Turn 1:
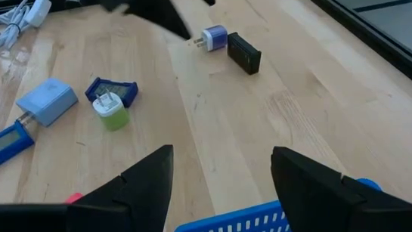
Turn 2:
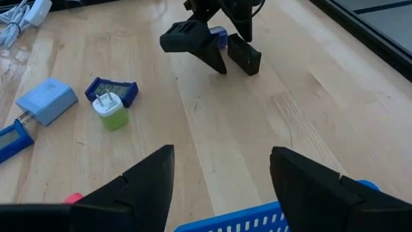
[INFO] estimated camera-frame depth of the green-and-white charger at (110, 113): 274 millimeters
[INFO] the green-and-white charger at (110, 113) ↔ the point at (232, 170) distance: 151 millimeters
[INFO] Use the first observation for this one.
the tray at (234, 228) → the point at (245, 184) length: 69 millimeters
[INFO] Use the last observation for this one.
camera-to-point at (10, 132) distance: 283 millimeters
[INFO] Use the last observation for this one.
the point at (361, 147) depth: 267 millimeters
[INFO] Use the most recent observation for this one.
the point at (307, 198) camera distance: 76 millimeters
